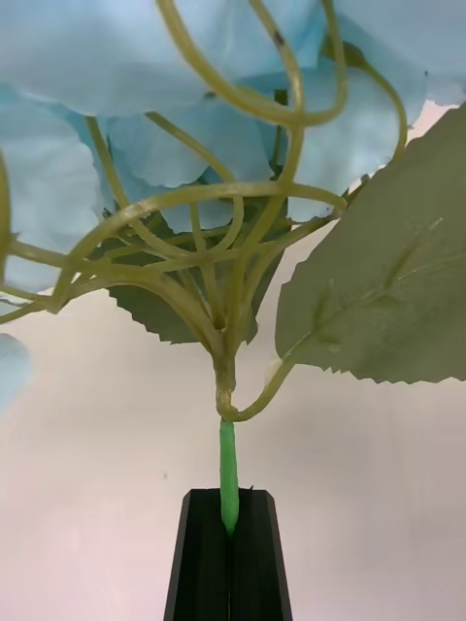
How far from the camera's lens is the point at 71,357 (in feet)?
0.75

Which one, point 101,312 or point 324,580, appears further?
point 324,580

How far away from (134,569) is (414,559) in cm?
21.5

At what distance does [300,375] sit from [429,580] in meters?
0.21

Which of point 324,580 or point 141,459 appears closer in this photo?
point 141,459

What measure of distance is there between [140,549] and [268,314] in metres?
0.19

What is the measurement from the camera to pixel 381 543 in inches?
11.38

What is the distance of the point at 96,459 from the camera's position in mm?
244

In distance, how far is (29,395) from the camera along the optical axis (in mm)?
230

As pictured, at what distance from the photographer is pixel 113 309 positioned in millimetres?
227

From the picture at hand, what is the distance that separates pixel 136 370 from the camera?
0.777 ft

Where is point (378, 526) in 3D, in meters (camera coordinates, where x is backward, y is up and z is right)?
(-0.285, -0.164, 0.111)

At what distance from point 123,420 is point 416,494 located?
0.732 feet

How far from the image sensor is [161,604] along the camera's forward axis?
272mm

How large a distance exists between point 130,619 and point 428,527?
0.23 meters

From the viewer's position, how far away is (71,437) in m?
0.24

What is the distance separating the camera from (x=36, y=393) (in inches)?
9.09

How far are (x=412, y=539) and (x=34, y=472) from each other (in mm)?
281

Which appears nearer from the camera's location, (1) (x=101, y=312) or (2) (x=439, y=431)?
(1) (x=101, y=312)

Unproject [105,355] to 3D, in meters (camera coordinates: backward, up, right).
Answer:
(-0.232, -0.027, -0.077)

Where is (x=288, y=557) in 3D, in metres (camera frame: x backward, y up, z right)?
(-0.280, -0.183, 0.043)
